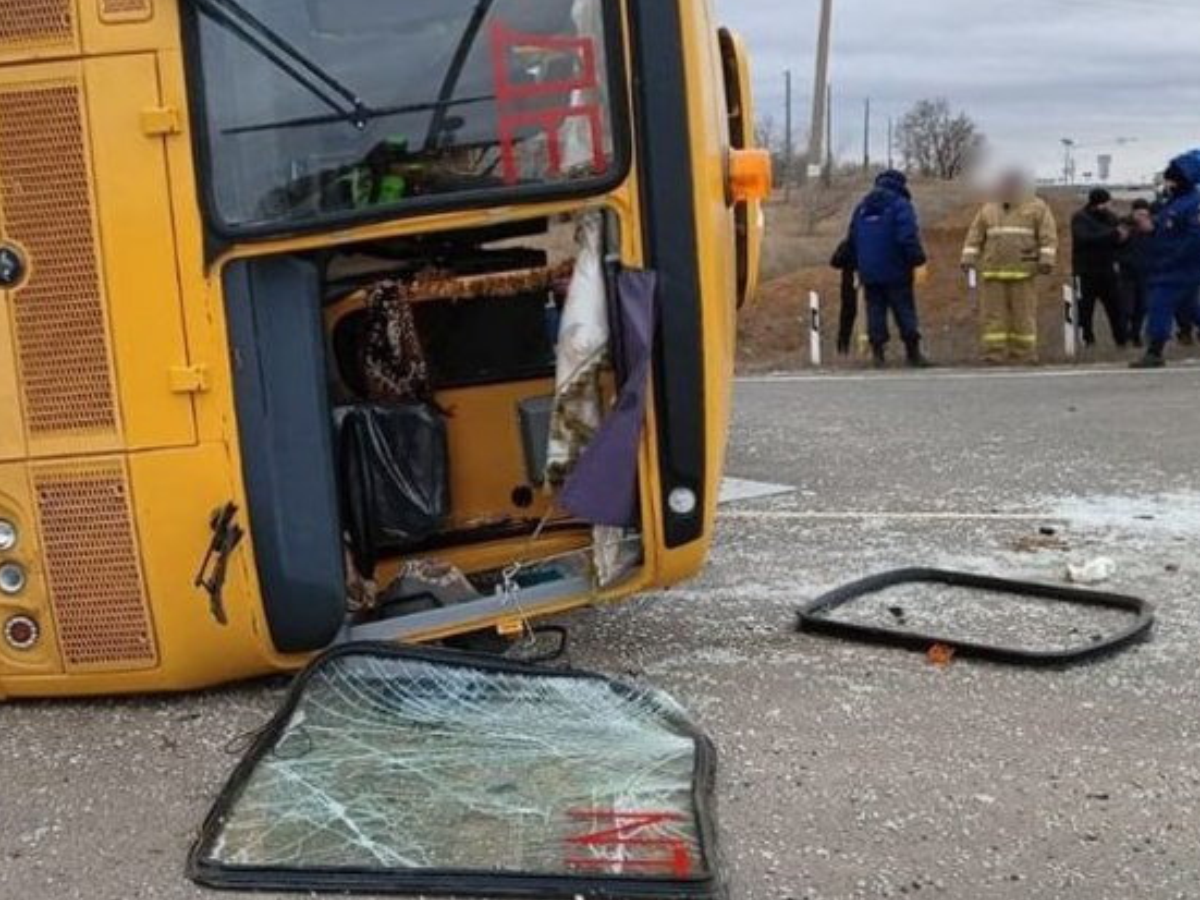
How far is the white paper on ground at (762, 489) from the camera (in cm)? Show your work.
Opposite edges: (721, 484), (791, 493)
Physical size ≈ 35.8 cm
Size in the image = √((791 − 721)² + (493 − 484)²) = 71 px
Focal length ≈ 1560 px
Distance from the camera = focal length × physical size ÷ size in the image = 1560 × 35.8 ÷ 71 = 786.6 cm
